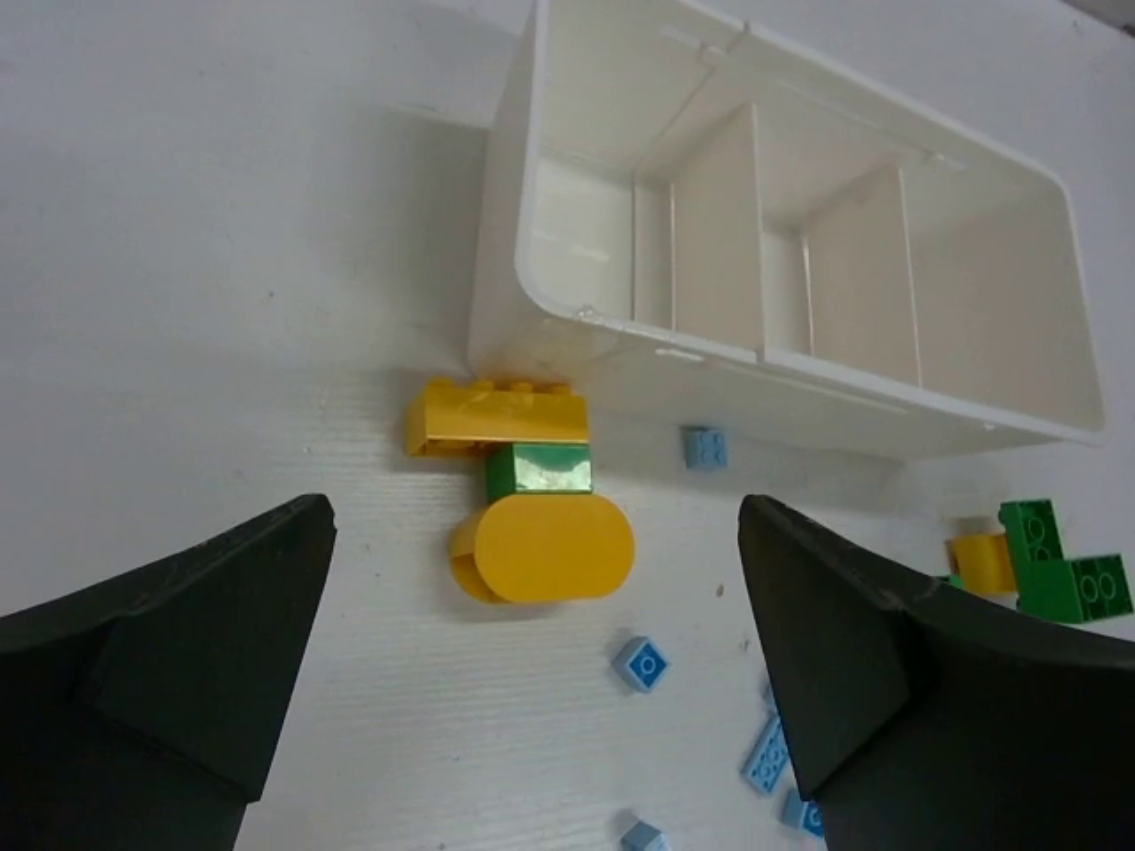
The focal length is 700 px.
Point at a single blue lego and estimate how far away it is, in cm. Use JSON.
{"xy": [706, 447], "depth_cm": 31.6}
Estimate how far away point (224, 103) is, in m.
0.267
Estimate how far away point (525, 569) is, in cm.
24.2
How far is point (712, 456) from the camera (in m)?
0.316
